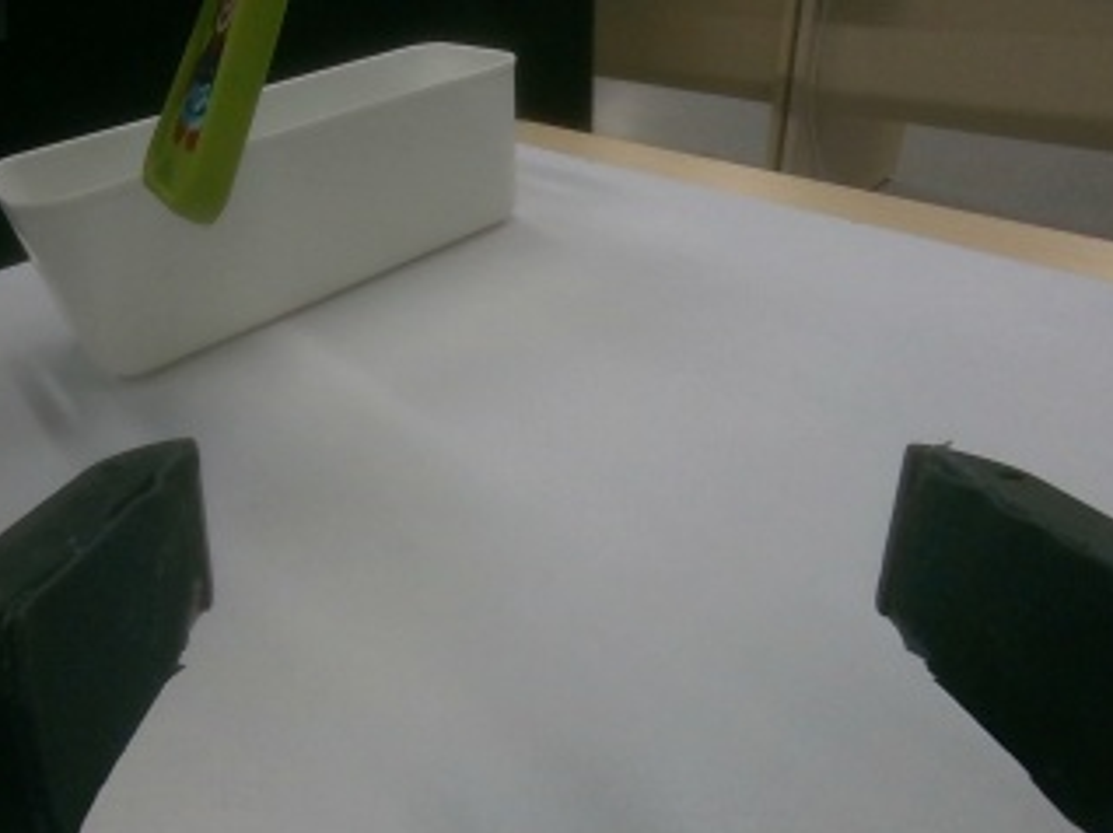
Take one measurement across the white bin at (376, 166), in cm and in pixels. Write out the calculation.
Real size: about 25.8 cm
Edge pixels: (42, 273), (511, 144)
Size in the image = sqrt((511 - 42)^2 + (273 - 144)^2) = 486 px
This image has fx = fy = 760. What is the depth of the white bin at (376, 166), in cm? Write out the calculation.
Depth = focal length * real size / size in the image = 760 * 25.8 / 486 = 40.3 cm
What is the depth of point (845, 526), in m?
0.252
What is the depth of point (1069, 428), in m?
0.277
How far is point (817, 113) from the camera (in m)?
1.636
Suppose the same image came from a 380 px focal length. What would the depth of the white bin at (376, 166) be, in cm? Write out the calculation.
Depth = focal length * real size / size in the image = 380 * 25.8 / 486 = 20.2 cm
